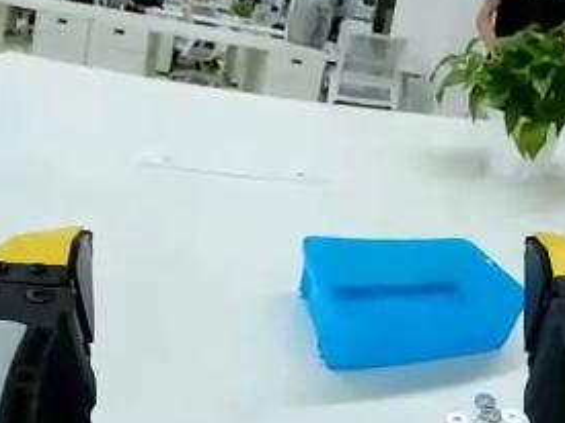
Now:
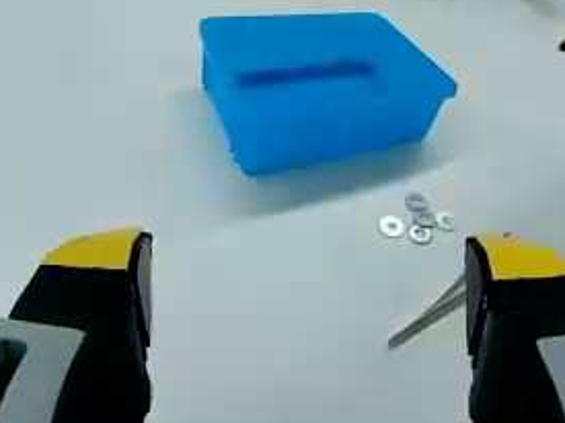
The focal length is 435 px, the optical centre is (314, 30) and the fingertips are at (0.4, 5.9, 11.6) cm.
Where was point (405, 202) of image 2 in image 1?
[474, 400]
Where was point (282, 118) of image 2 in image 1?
[372, 325]
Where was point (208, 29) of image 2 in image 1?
[310, 247]
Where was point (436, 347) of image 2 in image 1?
out of view
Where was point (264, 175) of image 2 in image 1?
[348, 371]
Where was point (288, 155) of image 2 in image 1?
[373, 355]
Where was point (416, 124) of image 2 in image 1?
[493, 334]
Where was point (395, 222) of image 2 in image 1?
[461, 417]
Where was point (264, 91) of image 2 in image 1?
[357, 302]
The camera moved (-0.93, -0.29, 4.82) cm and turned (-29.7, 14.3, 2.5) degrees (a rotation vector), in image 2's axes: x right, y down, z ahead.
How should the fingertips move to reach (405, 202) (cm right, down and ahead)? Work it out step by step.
Match in image 1: (474, 400)
Lens distortion: too large to triangulate
Depth ≈ 27.1 cm
Right of the camera ≈ 6.1 cm
Down from the camera ≈ 11.5 cm
Offset = (right, down, depth) − fingertips = (6.1, 11.5, 27.1) − (0.4, 5.9, 11.6) = (5.7, 5.6, 15.5) cm
Is that point where the fingertips would close? no
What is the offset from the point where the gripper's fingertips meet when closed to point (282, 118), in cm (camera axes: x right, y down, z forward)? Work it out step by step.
Match in image 1: (372, 325)
Lens distortion: too large to triangulate
Depth ≈ 24.5 cm
Right of the camera = (x − centre x) × depth ÷ focal length = (282 − 314) × 24.5 ÷ 435 = -1.8 cm
Down from the camera = (y − centre y) × depth ÷ focal length = (118 − 30) × 24.5 ÷ 435 = 5.0 cm
Offset = (right, down, depth) − fingertips = (-1.8, 5.0, 24.5) − (0.4, 5.9, 11.6) = (-2.2, -0.9, 12.9) cm
Is that point where the fingertips would close? no
